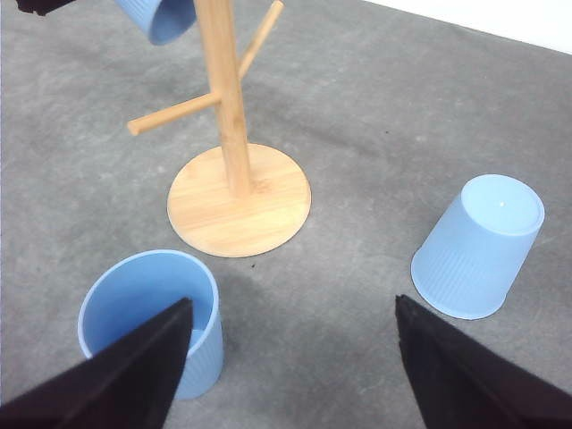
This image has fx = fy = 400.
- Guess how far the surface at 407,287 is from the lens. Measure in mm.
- 373 millimeters
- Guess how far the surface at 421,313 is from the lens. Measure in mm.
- 111 millimeters
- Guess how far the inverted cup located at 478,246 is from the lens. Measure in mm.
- 293 millimeters
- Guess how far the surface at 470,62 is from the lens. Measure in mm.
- 585 millimeters
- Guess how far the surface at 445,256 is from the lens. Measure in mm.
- 323 millimeters
